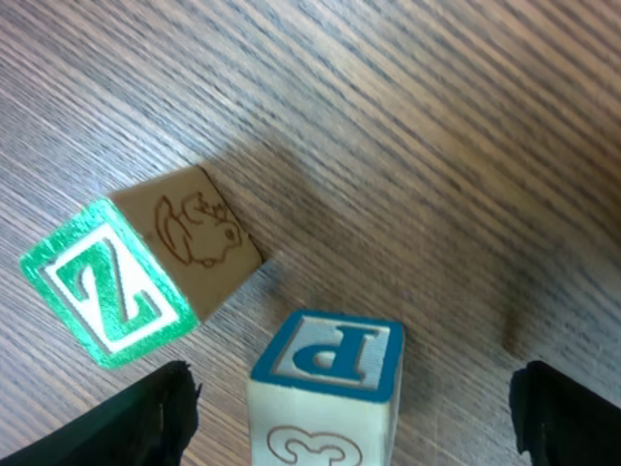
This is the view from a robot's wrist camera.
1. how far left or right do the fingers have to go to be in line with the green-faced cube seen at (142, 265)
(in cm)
left: 3.9 cm
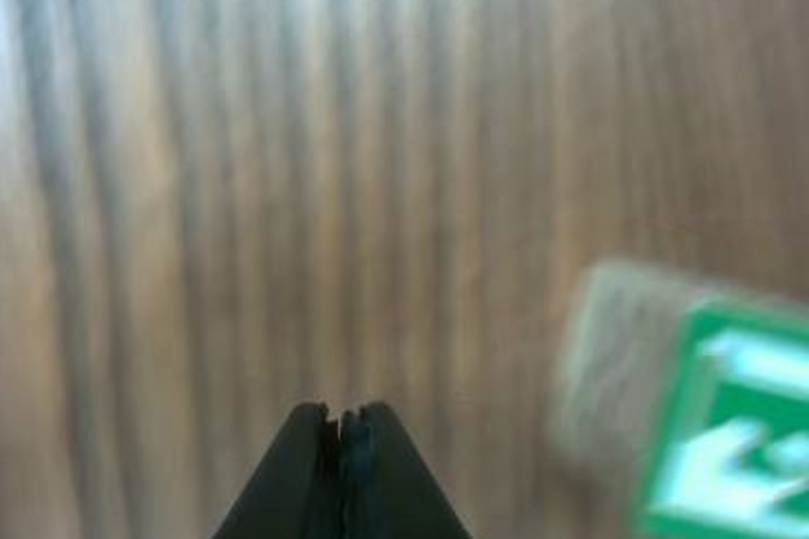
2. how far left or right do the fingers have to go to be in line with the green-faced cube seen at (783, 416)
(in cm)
right: 5.6 cm
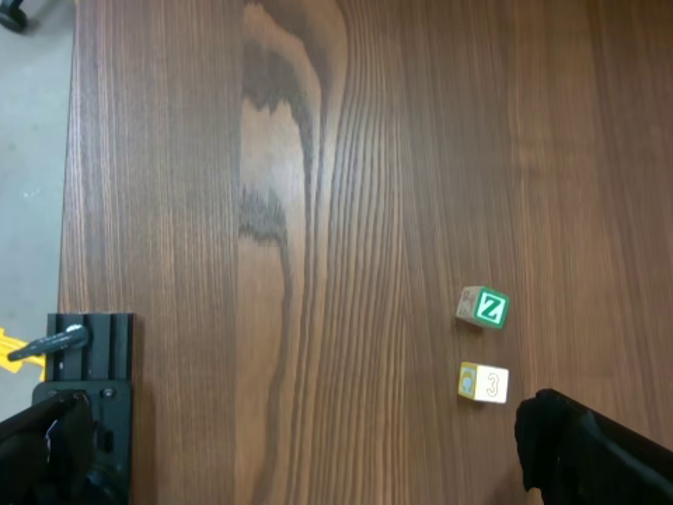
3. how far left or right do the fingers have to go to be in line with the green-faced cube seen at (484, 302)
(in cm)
right: 15.2 cm
